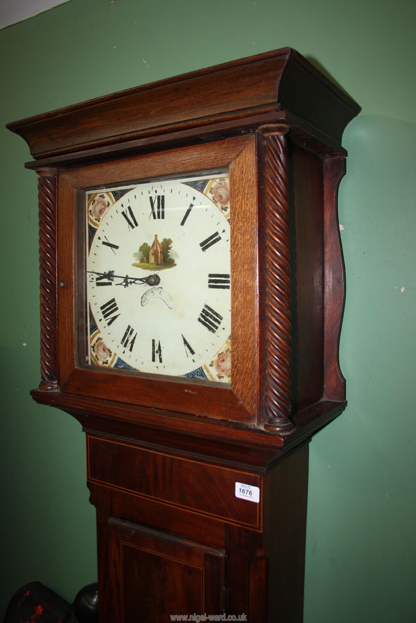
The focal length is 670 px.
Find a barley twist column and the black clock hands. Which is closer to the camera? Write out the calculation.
Barley twist column: at (277, 278), depth ~ 93.7 cm
Black clock hands: at (125, 278), depth ~ 110.5 cm
Depths: 93.7 < 110.5
Closer to the camera: barley twist column
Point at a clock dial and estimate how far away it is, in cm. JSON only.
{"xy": [160, 278], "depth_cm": 106.4}
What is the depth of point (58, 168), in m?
1.161
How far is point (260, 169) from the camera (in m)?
0.948
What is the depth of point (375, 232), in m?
1.114
